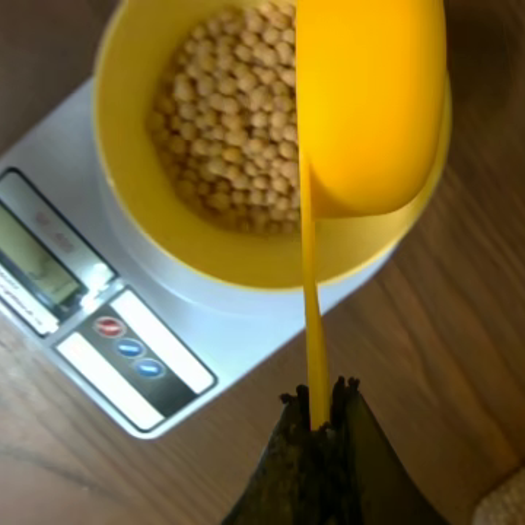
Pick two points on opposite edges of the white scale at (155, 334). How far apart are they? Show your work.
True size ≈ 15.2 cm
Edge pixels: (3, 156), (231, 386)
Size in the image = √((231 - 3)² + (386 - 156)²) = 324 px
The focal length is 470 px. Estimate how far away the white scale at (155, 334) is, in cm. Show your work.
Depth = focal length · true size / size in the image = 470 · 15.2 / 324 = 22.0 cm
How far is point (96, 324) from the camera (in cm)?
23.4
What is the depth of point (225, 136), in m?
0.19
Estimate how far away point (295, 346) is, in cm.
26.6
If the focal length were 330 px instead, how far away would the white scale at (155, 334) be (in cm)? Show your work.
Depth = focal length · true size / size in the image = 330 · 15.2 / 324 = 15.5 cm
